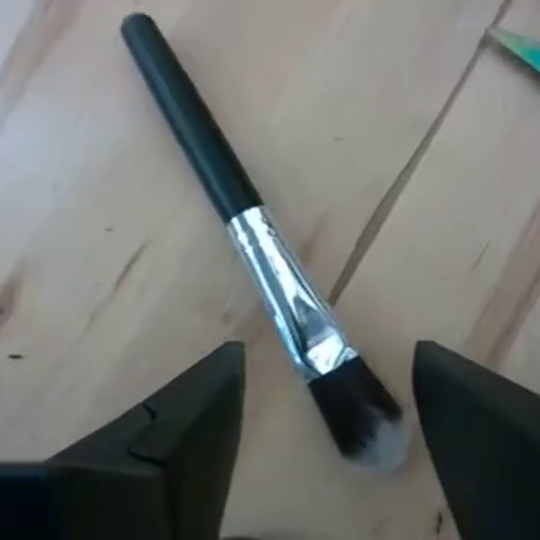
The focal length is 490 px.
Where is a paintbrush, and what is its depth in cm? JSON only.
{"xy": [362, 413], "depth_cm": 11.6}
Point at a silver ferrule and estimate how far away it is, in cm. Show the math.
Location: (311, 335)
Opposite edges: (237, 215), (332, 369)
Size in pixels = sqrt((332 - 237)^2 + (369 - 215)^2) = 181 px
True size ≈ 4.6 cm
Depth = focal length * true size / size in pixels = 490 * 4.6 / 181 = 12.5 cm
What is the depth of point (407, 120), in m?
0.135
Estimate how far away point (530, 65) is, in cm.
13.2
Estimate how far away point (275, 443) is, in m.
0.124
